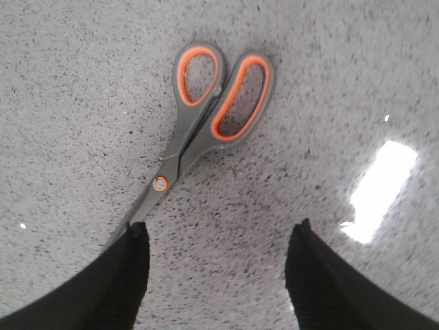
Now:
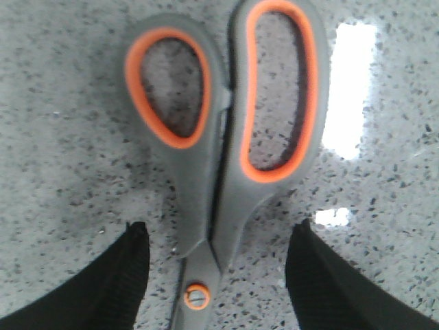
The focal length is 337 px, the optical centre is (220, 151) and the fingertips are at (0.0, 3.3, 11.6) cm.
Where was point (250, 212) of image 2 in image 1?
[205, 150]
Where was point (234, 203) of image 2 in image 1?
[200, 142]
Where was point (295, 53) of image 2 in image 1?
[261, 87]
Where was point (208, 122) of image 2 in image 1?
[205, 97]
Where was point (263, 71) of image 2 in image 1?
[242, 89]
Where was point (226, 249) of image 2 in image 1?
[185, 164]
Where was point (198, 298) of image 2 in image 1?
[160, 184]
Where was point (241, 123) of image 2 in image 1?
[219, 105]
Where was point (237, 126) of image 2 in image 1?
[217, 106]
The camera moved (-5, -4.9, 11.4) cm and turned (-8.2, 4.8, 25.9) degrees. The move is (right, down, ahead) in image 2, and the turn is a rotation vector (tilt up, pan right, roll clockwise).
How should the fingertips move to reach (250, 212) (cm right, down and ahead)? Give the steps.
In image 1: (205, 150)
Lens distortion: small
With the camera's turn undone = (205, 150) rotated by (8.2, -4.8, -25.9) degrees = (167, 116)
Parallax in y = 116 - 212 = -96 px
Pixels from centre = 116 - 151 = -35 px
Depth = (focal length · move down - pixels from centre · move ahead) / parallax = (337 · (-4.9) - (-35) · 11.4) / (-96) = (-1651.3 - (-399)) / (-96) = -1252.3 / (-96) = 13.0 cm
Right of the camera = (x - centre x) · depth / focal length = (250 - 220) · 13.0 / 337 = 1.2 cm
Down from the camera = (y - centre y) · depth / focal length = (212 - 151) · 13.0 / 337 = 2.4 cm
From the fingertips = (right, down, depth) - fingertips = (1.2, 2.4, 13.0) - (0.0, 3.3, 11.6) = (1.2, -0.9, 1.4) cm
Between the fingers? no
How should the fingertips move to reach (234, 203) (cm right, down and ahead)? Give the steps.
In image 1: (200, 142)
Lens distortion: small
With the camera's turn undone = (200, 142) rotated by (8.2, -4.8, -25.9) degrees = (159, 111)
Parallax in y = 111 - 203 = -92 px
Pixels from centre = 111 - 151 = -40 px
Depth = (focal length · move down - pixels from centre · move ahead) / parallax = (337 · (-4.9) - (-40) · 11.4) / (-92) = (-1651.3 - (-456)) / (-92) = -1195.3 / (-92) = 13.0 cm
Right of the camera = (x - centre x) · depth / focal length = (234 - 220) · 13.0 / 337 = 0.5 cm
Down from the camera = (y - centre y) · depth / focal length = (203 - 151) · 13.0 / 337 = 2.0 cm
From the fingertips = (right, down, depth) - fingertips = (0.5, 2.0, 13.0) - (0.0, 3.3, 11.6) = (0.5, -1.3, 1.4) cm
Between the fingers? no
